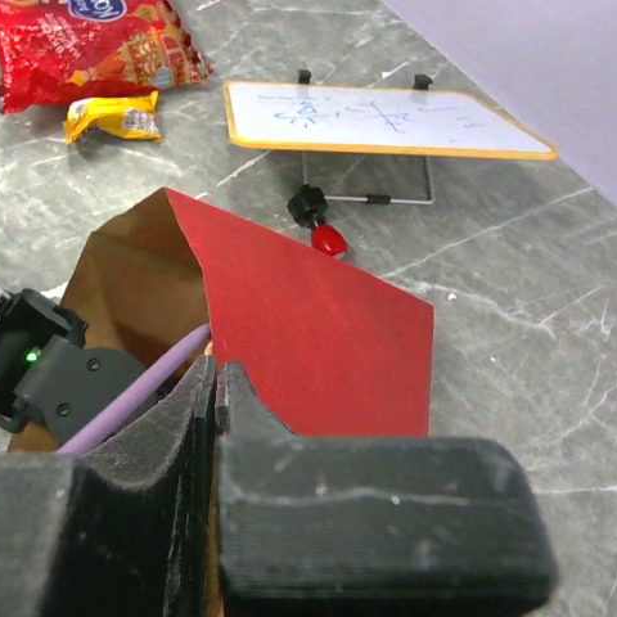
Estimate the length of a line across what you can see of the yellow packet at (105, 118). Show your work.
True span ≈ 9.5 cm
Endpoints: (65, 121), (154, 115)
Span in the image = √((154 - 65)² + (121 - 115)²) = 89 px
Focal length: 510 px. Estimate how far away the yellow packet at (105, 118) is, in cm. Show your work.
Distance = focal length · true span / span in the image = 510 · 9.5 / 89 = 54.4 cm
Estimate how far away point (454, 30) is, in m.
0.643
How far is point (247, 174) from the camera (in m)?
0.572
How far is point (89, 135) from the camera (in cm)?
57.1
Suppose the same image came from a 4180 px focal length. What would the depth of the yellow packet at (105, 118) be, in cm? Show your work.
Distance = focal length · true span / span in the image = 4180 · 9.5 / 89 = 446.2 cm
